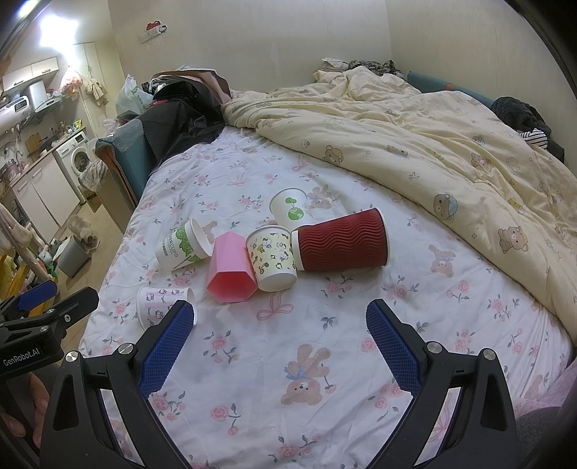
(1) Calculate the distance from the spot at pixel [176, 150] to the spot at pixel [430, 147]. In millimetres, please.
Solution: about 836 millimetres
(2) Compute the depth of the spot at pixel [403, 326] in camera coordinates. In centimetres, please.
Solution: about 8.1 centimetres
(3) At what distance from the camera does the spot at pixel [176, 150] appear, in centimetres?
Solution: about 73.1 centimetres
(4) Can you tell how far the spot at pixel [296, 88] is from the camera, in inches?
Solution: about 43.6 inches
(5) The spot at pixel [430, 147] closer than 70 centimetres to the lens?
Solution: yes
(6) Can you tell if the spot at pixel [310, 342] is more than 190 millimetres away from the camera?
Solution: yes
